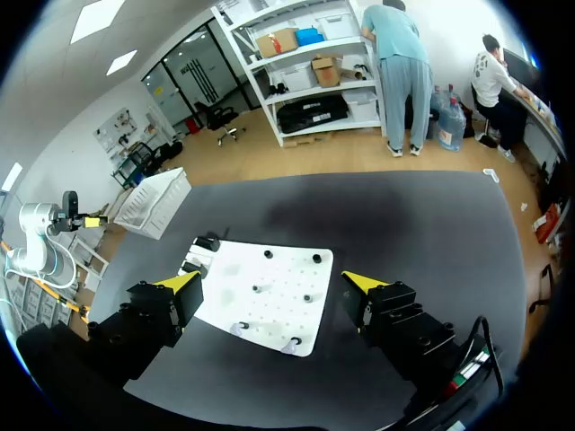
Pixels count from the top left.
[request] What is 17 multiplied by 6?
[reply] 17 multiplied by 6 is 102.
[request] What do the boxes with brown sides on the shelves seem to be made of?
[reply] They seem to be made of cardboard.
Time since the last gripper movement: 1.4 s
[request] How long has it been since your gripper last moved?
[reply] 1.4 seconds
[request] whats closer to the camera the spot at (330, 102) or the spot at (242, 184)
[reply] The spot at (242, 184).
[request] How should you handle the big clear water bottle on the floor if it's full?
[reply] Grip it firmly and keep it upright.
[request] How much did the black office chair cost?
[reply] I can't tell that from the photo.
[request] In this picture, how far from the camera is the spot located at (238, 328) in inches?
[reply] Around 8.3 inches.
